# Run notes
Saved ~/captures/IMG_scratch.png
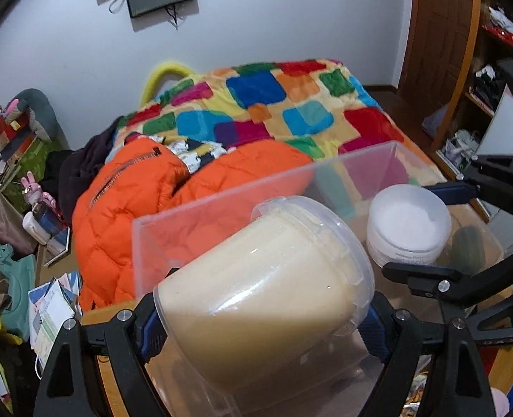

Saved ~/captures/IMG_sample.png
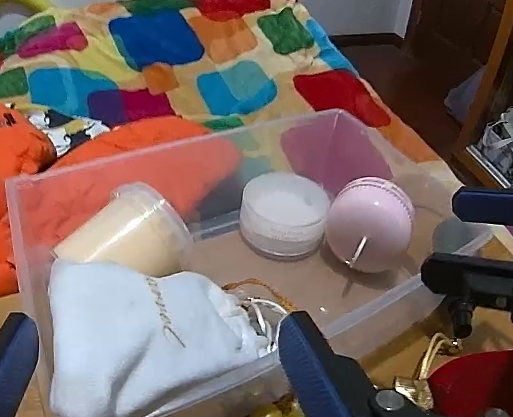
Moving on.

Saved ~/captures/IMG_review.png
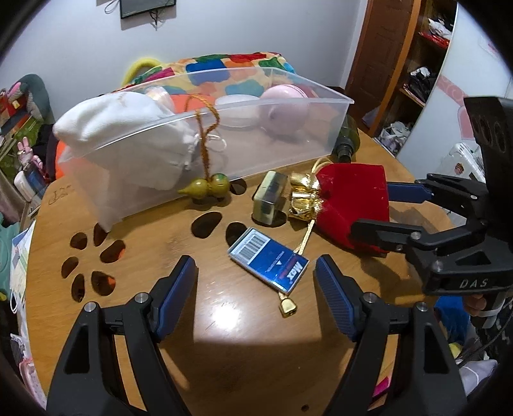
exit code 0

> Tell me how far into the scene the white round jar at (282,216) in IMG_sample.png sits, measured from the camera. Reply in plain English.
Maybe 276 millimetres.
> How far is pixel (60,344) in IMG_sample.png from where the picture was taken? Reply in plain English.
113 millimetres or so.
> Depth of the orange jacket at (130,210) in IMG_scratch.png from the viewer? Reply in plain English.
The orange jacket at (130,210) in IMG_scratch.png sits about 240 millimetres away.
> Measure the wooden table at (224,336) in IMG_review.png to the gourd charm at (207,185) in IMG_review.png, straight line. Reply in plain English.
roughly 107 millimetres
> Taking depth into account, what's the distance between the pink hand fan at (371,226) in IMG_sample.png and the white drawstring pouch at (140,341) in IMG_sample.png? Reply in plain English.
Somewhere around 173 millimetres.
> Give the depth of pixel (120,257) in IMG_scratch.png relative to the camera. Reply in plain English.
The camera is 228 millimetres from pixel (120,257) in IMG_scratch.png.
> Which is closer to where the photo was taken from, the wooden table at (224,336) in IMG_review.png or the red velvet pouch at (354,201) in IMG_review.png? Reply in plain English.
Going with the wooden table.
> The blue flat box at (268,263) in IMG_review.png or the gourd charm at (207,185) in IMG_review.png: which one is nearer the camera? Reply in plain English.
Closer: the blue flat box
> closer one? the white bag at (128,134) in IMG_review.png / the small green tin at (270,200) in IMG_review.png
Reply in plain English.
That's the white bag.
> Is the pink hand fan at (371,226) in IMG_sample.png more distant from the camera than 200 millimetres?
yes
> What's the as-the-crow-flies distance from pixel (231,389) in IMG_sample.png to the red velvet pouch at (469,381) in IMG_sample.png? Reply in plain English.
Estimated: 148 millimetres.
